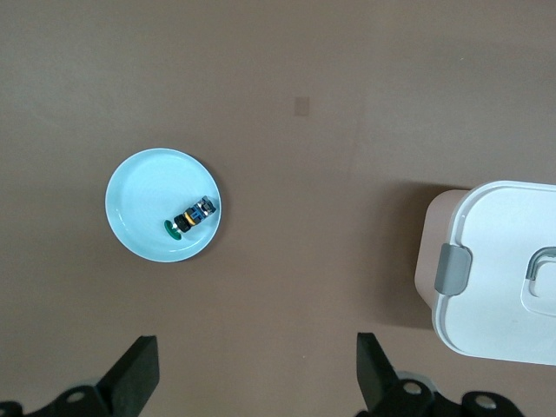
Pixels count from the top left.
Prompt: What is the projected distance from the fingertips to the blue plate located at (157, 182) along the approach direction? Answer in centimetres.
Response: About 39cm along the axis.

Prompt: sideways and vertical correction to aim the gripper at the blue plate located at (157, 182)? Answer in centimetres.
Response: It needs 19cm left and 8cm up.

